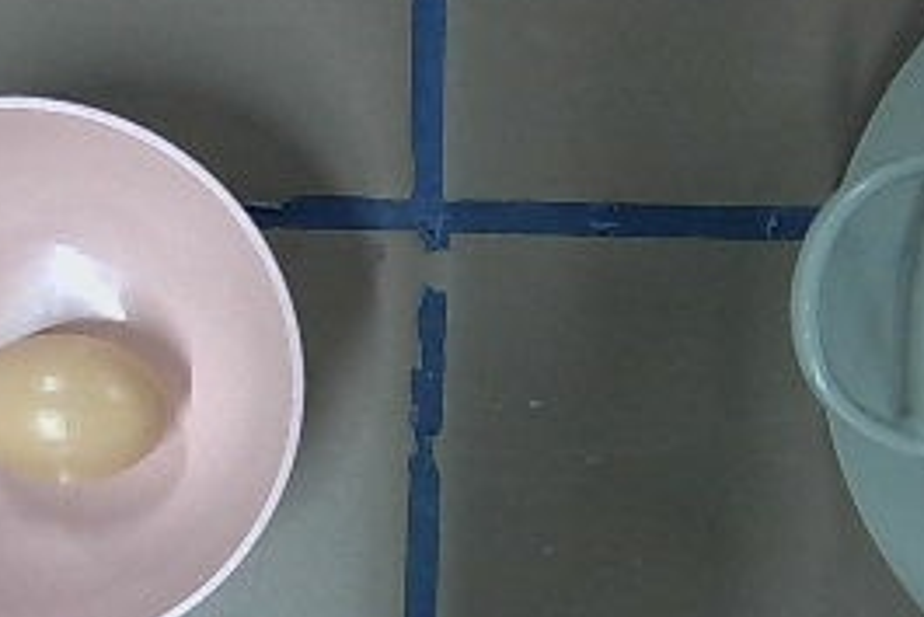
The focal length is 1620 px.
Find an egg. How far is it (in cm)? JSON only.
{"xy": [64, 409], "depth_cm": 44.8}
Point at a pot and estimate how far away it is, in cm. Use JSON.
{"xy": [915, 343], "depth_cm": 37.7}
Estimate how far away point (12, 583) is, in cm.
45.7
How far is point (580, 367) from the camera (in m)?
0.492
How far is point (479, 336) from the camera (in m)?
0.491
